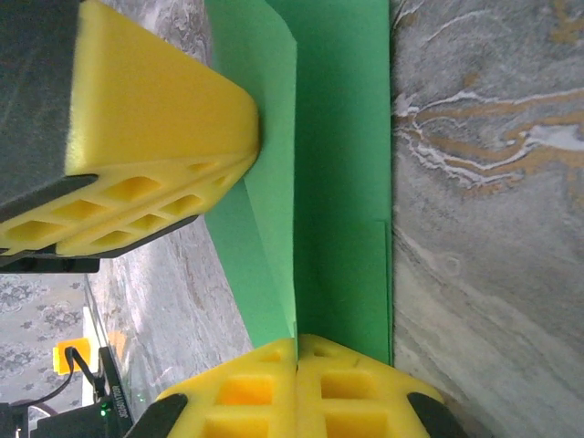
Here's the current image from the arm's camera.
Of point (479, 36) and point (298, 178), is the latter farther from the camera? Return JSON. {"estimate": true}
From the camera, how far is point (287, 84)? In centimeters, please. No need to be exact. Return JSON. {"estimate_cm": 8}
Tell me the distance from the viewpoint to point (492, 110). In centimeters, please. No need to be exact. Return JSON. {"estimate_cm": 6}
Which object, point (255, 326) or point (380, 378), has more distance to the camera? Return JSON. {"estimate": "point (255, 326)"}
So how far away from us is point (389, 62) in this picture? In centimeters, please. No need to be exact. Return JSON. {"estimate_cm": 8}
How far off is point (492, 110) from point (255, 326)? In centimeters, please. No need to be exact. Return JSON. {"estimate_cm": 10}
